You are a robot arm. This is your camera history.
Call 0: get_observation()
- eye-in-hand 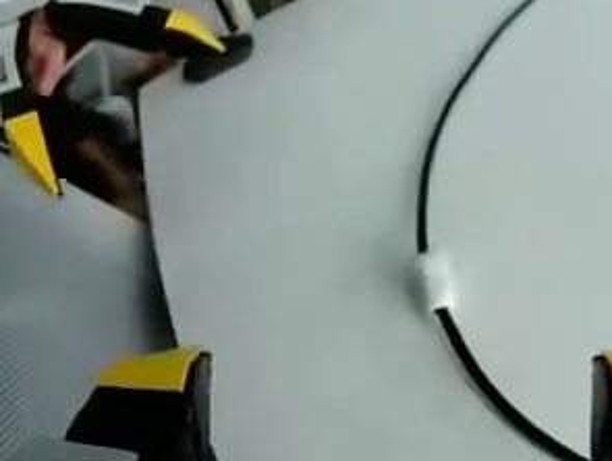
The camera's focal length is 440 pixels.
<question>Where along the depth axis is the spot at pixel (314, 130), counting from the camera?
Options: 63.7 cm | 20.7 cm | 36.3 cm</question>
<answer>36.3 cm</answer>
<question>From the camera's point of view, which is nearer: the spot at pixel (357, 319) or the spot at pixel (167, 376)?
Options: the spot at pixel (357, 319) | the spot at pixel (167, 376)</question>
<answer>the spot at pixel (167, 376)</answer>
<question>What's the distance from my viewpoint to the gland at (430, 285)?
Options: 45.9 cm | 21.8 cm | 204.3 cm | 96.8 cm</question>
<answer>21.8 cm</answer>
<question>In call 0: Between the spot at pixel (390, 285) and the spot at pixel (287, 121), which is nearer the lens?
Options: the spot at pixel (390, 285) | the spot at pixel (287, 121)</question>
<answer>the spot at pixel (390, 285)</answer>
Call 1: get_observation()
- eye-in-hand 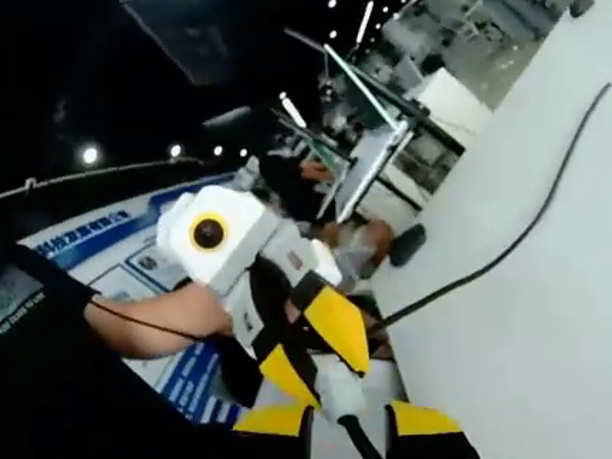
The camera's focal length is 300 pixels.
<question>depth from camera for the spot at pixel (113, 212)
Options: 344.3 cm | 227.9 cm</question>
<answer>227.9 cm</answer>
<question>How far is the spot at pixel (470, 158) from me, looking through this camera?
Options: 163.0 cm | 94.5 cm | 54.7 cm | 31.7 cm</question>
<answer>54.7 cm</answer>
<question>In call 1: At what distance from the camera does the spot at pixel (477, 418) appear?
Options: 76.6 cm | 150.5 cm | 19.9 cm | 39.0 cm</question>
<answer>19.9 cm</answer>
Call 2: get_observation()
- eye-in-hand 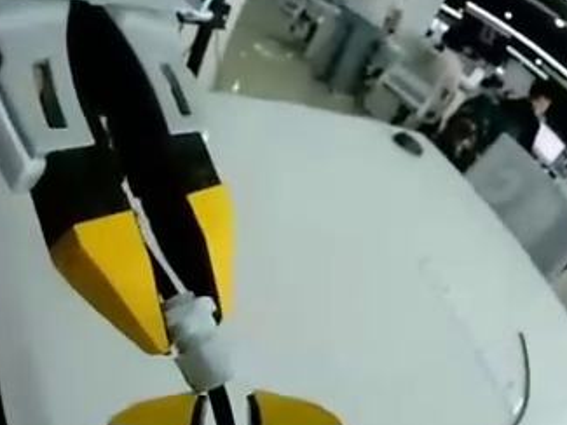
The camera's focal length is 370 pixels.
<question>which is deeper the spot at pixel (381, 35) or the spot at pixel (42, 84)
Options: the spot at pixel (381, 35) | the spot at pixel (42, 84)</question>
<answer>the spot at pixel (381, 35)</answer>
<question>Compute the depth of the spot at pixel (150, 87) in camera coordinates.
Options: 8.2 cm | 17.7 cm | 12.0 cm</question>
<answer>12.0 cm</answer>
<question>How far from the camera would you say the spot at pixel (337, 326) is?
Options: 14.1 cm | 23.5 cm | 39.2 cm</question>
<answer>39.2 cm</answer>
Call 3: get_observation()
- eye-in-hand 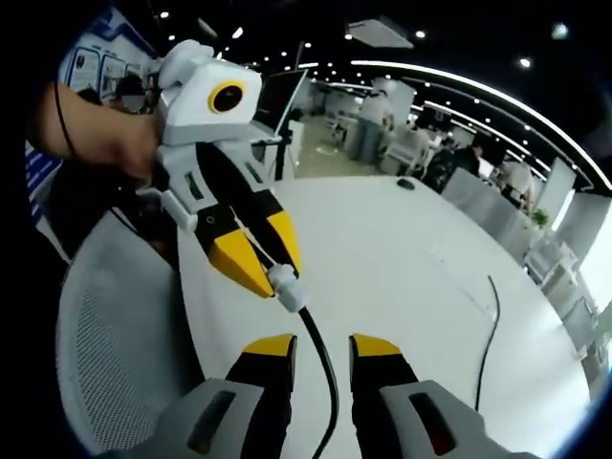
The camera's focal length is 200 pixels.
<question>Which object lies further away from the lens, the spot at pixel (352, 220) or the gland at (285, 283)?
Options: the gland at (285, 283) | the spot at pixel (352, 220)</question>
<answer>the spot at pixel (352, 220)</answer>
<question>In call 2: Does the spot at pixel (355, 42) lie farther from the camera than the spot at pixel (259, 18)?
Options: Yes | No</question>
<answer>No</answer>
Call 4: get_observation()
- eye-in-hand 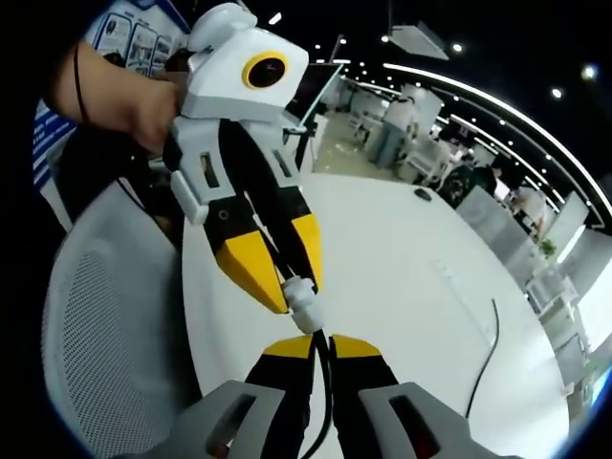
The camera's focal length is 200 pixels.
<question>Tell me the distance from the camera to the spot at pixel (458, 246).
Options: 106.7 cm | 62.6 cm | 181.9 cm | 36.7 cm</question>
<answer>62.6 cm</answer>
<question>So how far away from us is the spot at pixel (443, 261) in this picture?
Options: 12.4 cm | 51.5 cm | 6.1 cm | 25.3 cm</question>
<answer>51.5 cm</answer>
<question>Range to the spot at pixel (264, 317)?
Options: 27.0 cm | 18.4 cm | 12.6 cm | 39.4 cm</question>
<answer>27.0 cm</answer>
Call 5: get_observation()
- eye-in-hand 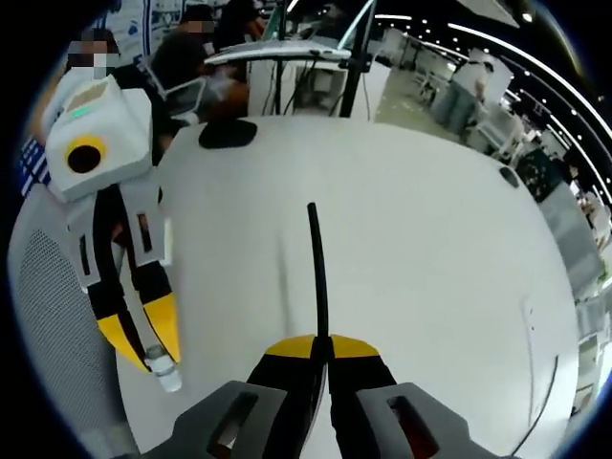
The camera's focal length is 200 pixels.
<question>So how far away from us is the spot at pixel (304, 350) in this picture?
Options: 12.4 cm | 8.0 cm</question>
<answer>8.0 cm</answer>
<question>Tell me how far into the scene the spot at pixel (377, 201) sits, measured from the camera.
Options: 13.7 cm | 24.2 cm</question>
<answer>24.2 cm</answer>
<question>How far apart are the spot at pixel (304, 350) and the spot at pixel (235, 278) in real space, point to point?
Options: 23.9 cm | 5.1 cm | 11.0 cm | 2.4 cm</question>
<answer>11.0 cm</answer>
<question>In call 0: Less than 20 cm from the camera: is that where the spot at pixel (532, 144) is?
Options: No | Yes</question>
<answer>No</answer>
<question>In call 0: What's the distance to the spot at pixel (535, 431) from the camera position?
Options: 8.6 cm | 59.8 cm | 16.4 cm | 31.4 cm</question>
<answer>16.4 cm</answer>
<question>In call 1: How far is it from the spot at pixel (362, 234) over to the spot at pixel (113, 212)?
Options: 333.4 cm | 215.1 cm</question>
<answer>215.1 cm</answer>
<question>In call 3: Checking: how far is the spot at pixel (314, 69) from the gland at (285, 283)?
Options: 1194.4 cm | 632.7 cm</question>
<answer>632.7 cm</answer>
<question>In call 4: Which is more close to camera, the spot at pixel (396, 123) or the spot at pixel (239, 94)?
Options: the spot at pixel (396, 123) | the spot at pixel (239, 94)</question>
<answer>the spot at pixel (239, 94)</answer>
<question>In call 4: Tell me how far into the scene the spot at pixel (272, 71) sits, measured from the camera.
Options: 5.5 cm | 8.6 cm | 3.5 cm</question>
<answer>8.6 cm</answer>
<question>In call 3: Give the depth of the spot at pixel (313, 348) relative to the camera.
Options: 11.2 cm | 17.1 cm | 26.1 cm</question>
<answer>26.1 cm</answer>
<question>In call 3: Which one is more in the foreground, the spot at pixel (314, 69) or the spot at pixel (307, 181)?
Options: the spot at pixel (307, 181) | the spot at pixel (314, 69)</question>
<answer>the spot at pixel (307, 181)</answer>
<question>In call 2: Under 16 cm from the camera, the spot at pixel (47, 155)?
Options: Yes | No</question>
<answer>Yes</answer>
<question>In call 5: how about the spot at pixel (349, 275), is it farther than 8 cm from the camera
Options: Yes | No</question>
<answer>Yes</answer>
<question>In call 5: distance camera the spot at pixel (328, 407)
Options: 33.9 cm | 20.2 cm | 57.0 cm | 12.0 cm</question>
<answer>12.0 cm</answer>
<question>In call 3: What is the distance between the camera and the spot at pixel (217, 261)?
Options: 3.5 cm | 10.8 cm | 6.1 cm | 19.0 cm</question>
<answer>10.8 cm</answer>
